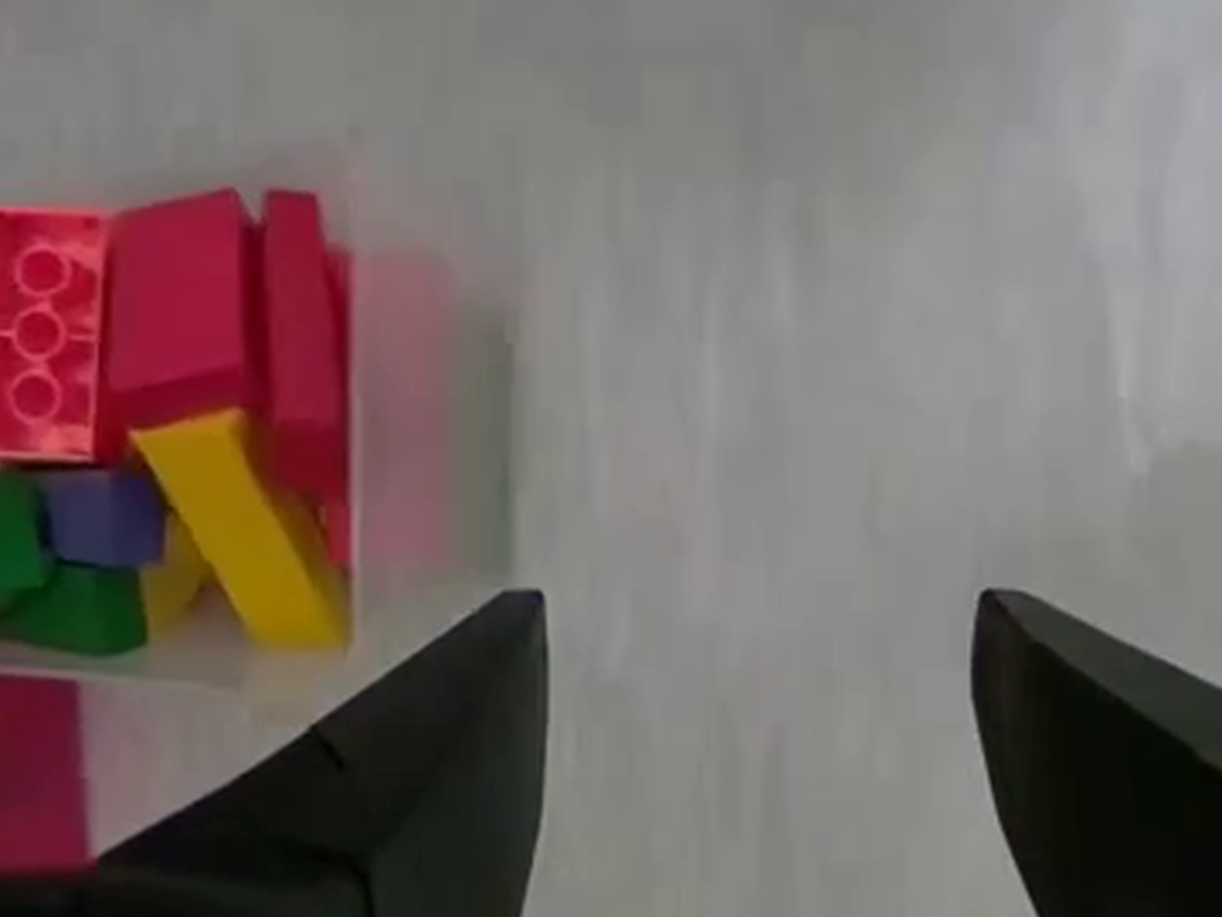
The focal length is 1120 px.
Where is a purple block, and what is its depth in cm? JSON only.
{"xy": [103, 500], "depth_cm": 28.0}
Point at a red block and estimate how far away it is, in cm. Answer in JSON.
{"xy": [178, 273], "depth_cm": 26.0}
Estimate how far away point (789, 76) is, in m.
0.269
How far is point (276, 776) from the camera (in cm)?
6.9
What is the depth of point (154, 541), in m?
0.284
